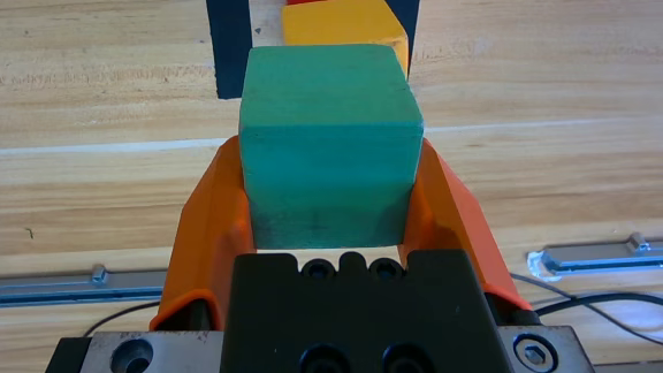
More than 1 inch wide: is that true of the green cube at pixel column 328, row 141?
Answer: yes
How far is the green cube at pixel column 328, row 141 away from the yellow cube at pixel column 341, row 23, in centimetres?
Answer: 6.7
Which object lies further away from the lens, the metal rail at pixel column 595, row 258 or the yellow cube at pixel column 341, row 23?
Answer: metal rail
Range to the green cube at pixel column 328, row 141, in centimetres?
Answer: 10.0
